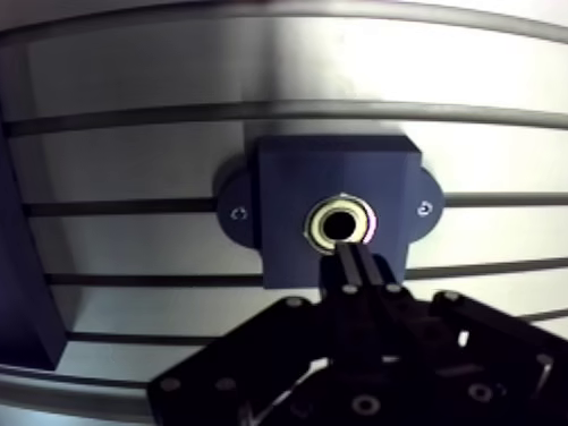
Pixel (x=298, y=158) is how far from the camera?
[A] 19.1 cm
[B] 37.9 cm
A
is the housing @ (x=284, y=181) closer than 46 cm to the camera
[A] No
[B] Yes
B
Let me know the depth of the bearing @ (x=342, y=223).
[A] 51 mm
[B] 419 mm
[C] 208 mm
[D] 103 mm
C
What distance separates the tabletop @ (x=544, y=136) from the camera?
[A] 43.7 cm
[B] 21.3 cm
B
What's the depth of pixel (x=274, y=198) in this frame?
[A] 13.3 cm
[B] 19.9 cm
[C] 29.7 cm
B
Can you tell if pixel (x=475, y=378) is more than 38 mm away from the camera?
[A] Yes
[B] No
A
